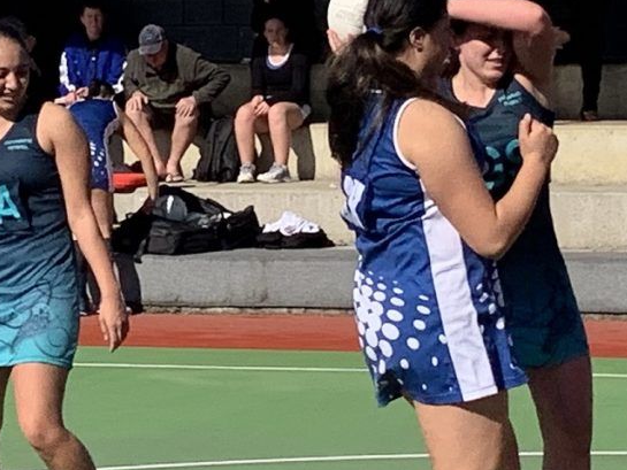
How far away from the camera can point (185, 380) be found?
11.6m

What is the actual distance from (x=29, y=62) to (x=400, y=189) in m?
2.14

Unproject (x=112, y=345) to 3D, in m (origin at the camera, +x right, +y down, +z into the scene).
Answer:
(-0.64, 0.35, 6.78)

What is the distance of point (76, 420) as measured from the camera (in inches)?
410

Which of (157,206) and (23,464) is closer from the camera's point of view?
(23,464)

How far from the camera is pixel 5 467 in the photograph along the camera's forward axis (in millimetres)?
9217

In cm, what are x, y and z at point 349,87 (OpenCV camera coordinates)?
(9, -37, 531)

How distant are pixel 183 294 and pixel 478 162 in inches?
374

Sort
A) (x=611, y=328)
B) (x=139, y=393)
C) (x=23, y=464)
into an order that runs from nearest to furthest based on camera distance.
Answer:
(x=23, y=464) < (x=139, y=393) < (x=611, y=328)

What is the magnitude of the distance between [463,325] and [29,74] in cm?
235

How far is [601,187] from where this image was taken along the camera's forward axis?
1613 centimetres

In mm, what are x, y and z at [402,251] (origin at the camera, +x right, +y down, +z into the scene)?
(220, 40, 5302)

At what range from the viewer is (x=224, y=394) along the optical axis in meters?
11.1

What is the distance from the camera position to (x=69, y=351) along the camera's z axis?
6908mm

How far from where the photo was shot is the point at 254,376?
38.6 feet

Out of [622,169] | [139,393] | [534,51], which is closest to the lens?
[534,51]

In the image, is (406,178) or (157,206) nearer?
(406,178)

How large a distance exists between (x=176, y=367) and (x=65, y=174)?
5.35 meters

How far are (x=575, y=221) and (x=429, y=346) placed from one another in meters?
10.4

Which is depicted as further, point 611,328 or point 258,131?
point 258,131

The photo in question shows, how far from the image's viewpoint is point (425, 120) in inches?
204

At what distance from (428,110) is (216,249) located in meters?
9.76

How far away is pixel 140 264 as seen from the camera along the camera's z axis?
14.6 metres
